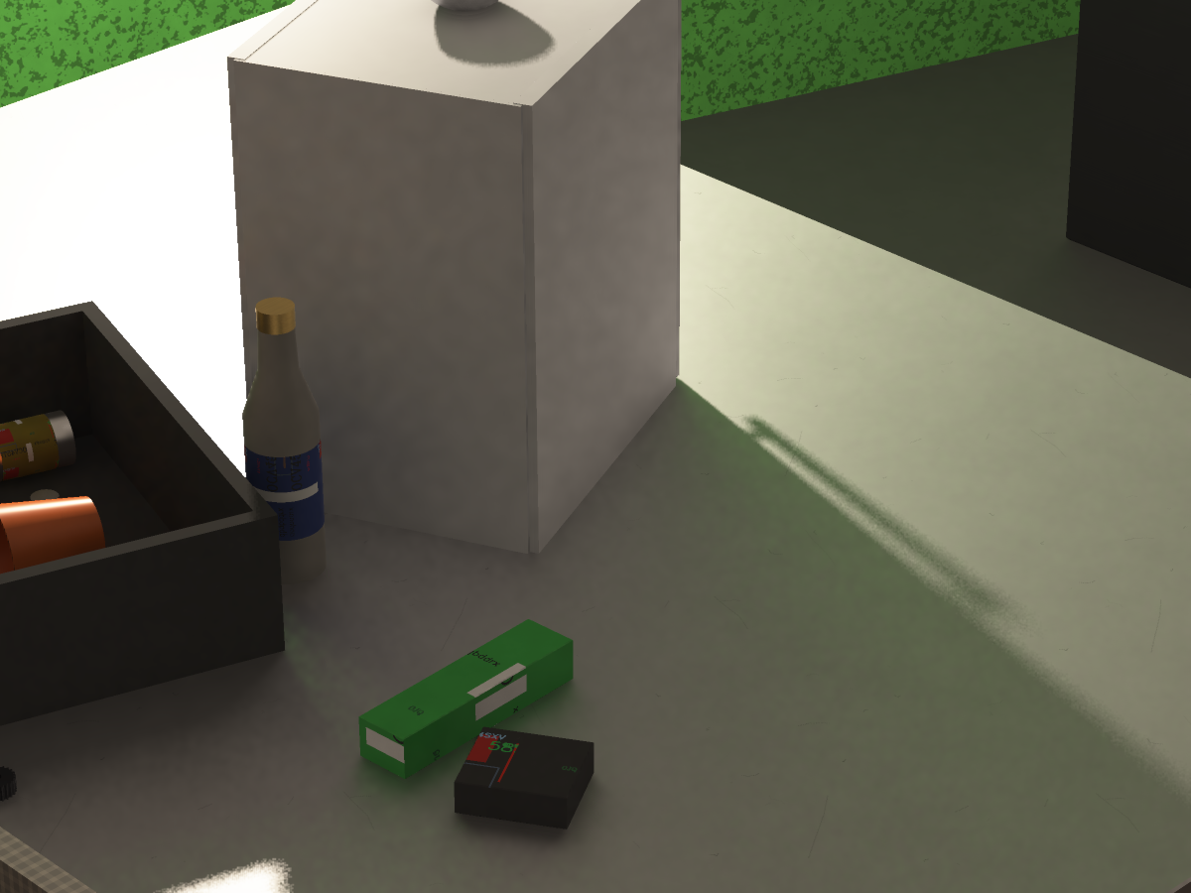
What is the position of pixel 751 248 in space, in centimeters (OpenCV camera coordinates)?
(14.5, -18.3, 350.1)

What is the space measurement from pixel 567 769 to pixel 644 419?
565 millimetres

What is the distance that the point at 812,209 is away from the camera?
549.3cm

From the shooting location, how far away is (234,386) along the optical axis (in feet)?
10.732

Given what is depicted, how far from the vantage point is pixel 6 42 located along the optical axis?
5.182m

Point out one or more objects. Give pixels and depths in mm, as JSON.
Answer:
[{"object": "box", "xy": [524, 778], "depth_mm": 2695}, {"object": "bottle", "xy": [286, 444], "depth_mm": 2921}]

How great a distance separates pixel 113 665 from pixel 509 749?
0.321 m

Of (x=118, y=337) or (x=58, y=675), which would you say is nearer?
(x=58, y=675)

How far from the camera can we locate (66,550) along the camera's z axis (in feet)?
9.638

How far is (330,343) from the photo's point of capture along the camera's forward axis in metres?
3.000

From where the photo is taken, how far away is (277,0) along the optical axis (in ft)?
17.555

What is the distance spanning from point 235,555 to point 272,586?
0.149 ft

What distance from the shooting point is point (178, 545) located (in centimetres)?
280.9

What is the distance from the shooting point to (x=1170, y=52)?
202.25 inches

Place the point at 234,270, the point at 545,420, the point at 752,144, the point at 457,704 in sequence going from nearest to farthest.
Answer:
the point at 457,704 → the point at 545,420 → the point at 234,270 → the point at 752,144

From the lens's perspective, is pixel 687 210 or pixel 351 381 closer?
pixel 351 381

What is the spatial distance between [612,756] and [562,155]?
0.474 meters

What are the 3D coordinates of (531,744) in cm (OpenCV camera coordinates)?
(-4.6, 21.5, 273.2)
